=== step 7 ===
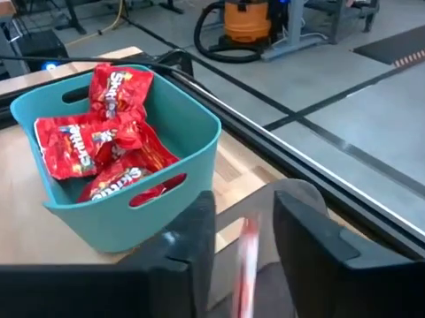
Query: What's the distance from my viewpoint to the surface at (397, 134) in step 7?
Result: 1.69 metres
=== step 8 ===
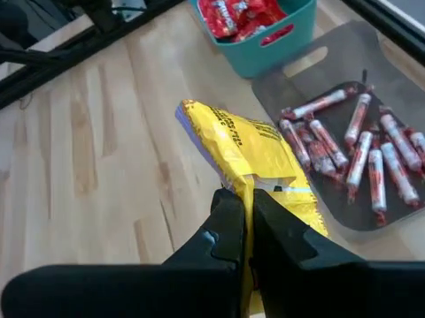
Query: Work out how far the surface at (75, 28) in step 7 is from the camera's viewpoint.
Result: 3.83 metres
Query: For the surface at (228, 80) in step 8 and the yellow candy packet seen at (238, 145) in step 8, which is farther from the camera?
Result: the surface at (228, 80) in step 8
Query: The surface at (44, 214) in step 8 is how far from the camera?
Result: 0.44 metres
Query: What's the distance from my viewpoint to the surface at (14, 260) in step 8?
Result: 0.42 metres
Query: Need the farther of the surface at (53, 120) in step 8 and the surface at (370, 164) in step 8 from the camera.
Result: the surface at (53, 120) in step 8
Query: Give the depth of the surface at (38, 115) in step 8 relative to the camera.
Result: 0.58 metres
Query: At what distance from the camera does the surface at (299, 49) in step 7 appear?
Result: 2.81 metres
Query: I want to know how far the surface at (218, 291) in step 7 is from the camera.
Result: 0.21 metres
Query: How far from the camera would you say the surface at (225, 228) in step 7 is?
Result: 0.18 metres
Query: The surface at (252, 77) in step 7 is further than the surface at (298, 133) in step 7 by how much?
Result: 0.65 metres
